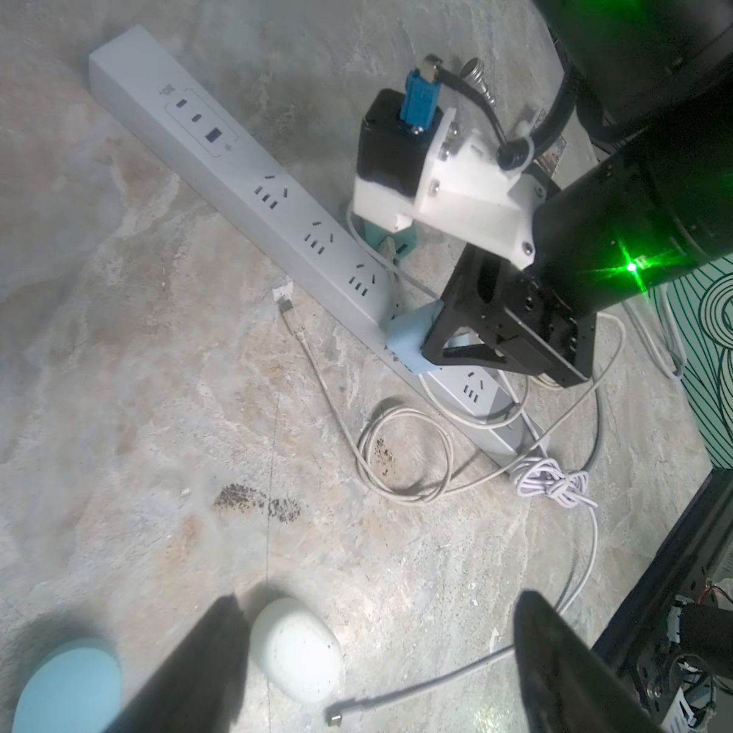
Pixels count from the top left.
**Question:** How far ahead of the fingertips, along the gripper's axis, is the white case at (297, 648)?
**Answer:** About 8.7 centimetres.

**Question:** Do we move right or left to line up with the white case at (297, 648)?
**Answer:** Left.

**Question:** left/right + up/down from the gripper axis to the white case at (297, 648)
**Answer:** Left: 4.7 centimetres, down: 15.8 centimetres.

